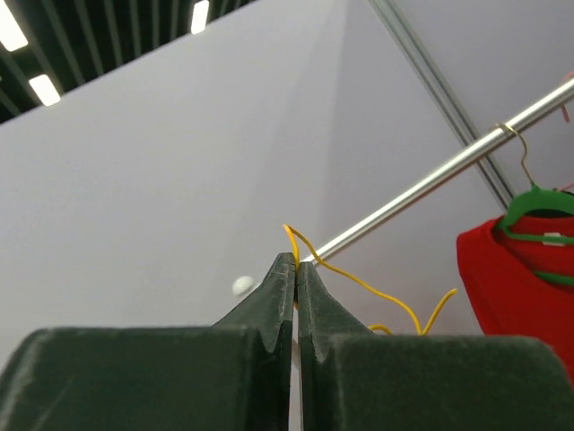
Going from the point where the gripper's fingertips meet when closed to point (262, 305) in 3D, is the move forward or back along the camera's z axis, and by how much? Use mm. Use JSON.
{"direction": "back", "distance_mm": 54}

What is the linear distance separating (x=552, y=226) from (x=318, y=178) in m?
0.382

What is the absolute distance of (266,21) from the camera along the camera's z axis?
2.333 feet

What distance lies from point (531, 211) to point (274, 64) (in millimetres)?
488

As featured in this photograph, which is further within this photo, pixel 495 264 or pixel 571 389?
pixel 495 264

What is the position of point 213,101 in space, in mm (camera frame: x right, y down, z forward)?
(-126, -194, 664)

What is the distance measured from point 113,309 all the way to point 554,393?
0.626 metres

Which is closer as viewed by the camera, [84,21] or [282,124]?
[282,124]

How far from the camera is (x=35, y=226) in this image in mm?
562

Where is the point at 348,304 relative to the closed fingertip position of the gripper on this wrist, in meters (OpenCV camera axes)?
(0.106, 0.139, 0.539)

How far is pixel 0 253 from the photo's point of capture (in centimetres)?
54.5

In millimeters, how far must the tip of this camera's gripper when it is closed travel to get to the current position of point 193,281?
499

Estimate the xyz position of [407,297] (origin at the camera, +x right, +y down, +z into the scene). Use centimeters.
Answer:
(22.9, 15.6, 72.6)

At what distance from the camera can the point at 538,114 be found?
0.384m

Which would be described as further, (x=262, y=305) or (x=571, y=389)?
(x=262, y=305)

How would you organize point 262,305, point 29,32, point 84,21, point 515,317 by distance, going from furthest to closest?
point 84,21
point 29,32
point 515,317
point 262,305

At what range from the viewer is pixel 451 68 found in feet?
2.513

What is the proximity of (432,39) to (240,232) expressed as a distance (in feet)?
1.774

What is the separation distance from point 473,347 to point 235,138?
0.659 metres

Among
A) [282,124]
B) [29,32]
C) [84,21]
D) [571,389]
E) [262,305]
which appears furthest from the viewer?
[84,21]

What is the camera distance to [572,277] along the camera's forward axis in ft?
1.416

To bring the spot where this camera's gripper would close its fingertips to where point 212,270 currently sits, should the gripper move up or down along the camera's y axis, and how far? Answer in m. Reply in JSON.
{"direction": "down", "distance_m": 0.069}

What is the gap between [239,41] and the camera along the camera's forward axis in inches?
27.16

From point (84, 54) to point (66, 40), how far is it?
18.3cm

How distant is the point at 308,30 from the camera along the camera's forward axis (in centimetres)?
73.5

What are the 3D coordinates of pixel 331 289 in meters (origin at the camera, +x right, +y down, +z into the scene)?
(0.079, 0.131, 0.681)

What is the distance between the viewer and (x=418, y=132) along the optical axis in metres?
0.783
